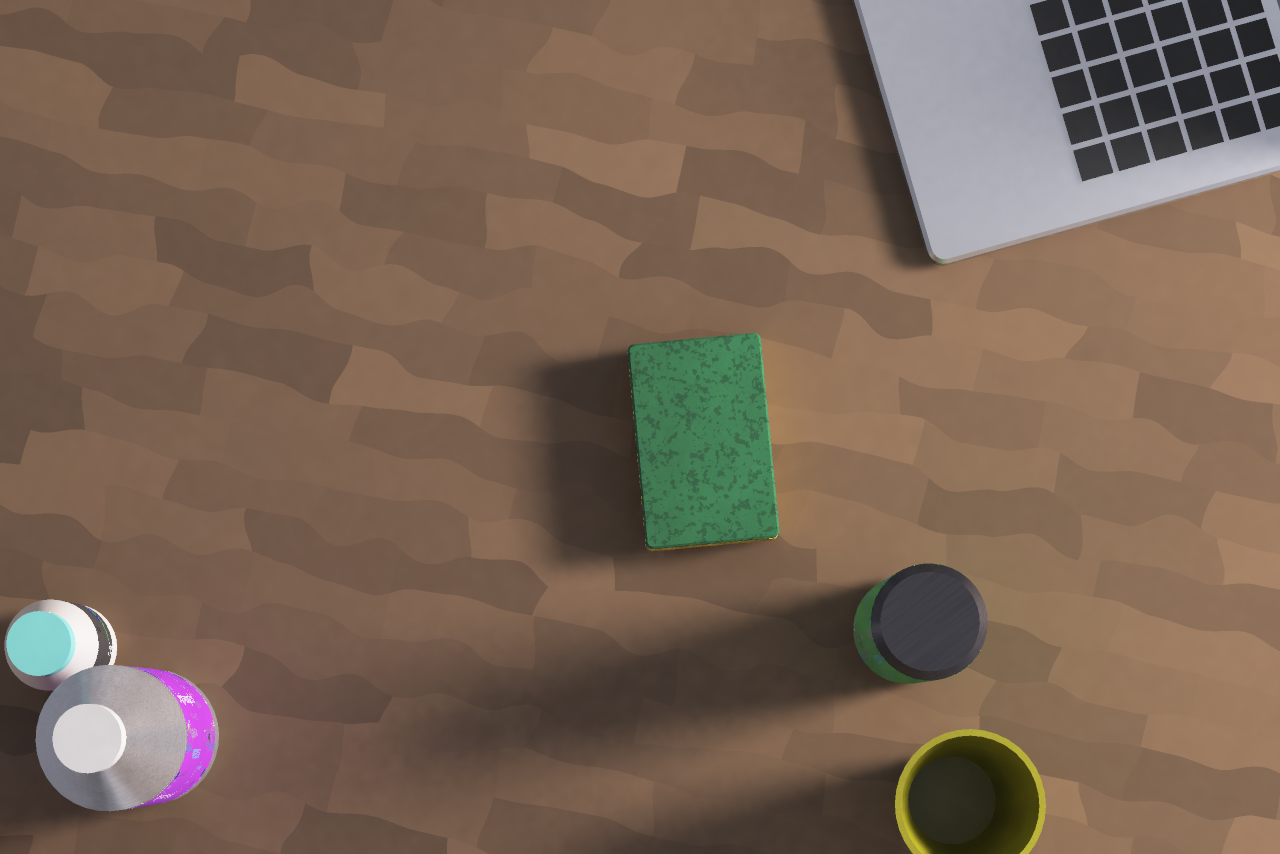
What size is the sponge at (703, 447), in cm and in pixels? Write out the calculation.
Real span ≈ 10.1 cm
Endpoints: (693, 338), (713, 545)
Span in the image = √((713 − 693)² + (545 − 338)²) = 208 px
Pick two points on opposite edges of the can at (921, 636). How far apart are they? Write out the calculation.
Real span ≈ 5.2 cm
Endpoints: (912, 566), (928, 680)
Span in the image = √((928 − 912)² + (680 − 566)²) = 115 px
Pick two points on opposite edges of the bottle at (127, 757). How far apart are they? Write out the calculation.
Real span ≈ 6.3 cm
Endpoints: (127, 666), (127, 808)
Span in the image = 808 − 666 = 142 px
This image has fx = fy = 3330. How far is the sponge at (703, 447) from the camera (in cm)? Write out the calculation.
Distance = focal length × real span / span in the image = 3330 × 10.1 / 208 = 161.7 cm
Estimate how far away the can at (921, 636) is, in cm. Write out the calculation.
Distance = focal length × real span / span in the image = 3330 × 5.2 / 115 = 150.6 cm
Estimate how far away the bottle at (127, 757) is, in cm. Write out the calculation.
Distance = focal length × real span / span in the image = 3330 × 6.3 / 142 = 147.7 cm
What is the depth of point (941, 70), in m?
1.65
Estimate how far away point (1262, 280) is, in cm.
165.4
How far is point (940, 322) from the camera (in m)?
1.65
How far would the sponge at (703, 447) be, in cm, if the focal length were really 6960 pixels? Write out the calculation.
Distance = focal length × real span / span in the image = 6960 × 10.1 / 208 = 338.0 cm
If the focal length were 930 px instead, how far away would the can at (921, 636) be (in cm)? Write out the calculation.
Distance = focal length × real span / span in the image = 930 × 5.2 / 115 = 42.1 cm
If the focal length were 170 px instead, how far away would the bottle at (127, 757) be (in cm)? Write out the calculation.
Distance = focal length × real span / span in the image = 170 × 6.3 / 142 = 7.5 cm
